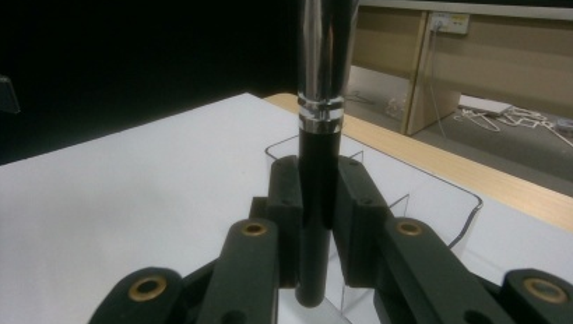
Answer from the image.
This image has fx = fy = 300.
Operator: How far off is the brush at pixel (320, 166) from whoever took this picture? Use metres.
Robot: 0.077
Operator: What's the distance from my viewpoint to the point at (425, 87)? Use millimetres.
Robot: 1620
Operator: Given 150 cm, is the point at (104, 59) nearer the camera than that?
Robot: Yes.
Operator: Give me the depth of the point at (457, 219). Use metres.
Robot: 0.180
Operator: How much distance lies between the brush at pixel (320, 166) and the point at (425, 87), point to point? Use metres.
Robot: 1.757
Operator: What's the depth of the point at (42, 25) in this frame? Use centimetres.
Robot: 56.2
